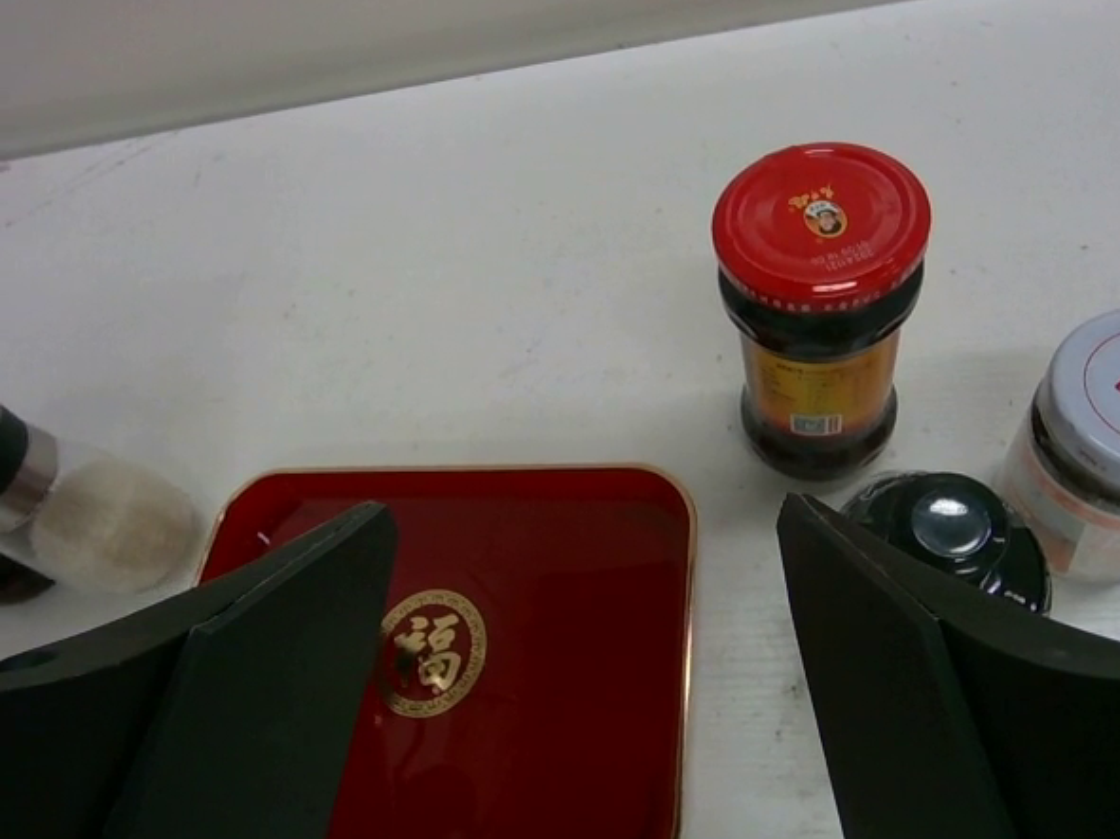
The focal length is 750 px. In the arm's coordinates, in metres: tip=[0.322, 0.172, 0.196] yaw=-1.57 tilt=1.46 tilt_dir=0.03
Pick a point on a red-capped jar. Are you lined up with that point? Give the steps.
Red-capped jar: at (823, 224)
Where the gripper would land if lowered vertically: (710, 706)
Error right in the picture ≈ 0.064 m
Error up in the picture ≈ 0.109 m
Picture right, in the arm's axes = (cos(yaw), sin(yaw)) = (cos(-1.57), sin(-1.57)) = (0.001, -1.000)
Picture up, in the arm's axes = (-sin(yaw), cos(yaw)) = (1.000, 0.001)
Move = error right · picture right + error up · picture up = 0.064 · (0.001, -1.000) + 0.109 · (1.000, 0.001) = (0.109, -0.064) m
Target = tip + move = (0.322, 0.172) + (0.109, -0.064) = (0.431, 0.108) m
Distance to move = √(0.109² + (-0.064)²) = 0.126 m
Lined up (within 0.02 m)? 0.126 ≥ 0.02, so no
